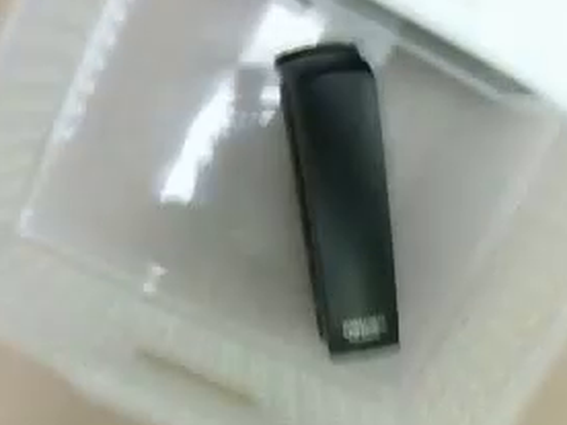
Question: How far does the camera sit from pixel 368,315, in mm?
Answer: 288 mm

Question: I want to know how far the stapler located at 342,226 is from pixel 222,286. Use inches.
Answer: 2.6 in

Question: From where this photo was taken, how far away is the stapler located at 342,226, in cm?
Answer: 27.9 cm

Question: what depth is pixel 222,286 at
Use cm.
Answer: 31.6 cm

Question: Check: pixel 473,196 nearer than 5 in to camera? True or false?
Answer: false

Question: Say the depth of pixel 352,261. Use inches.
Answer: 11.1 in

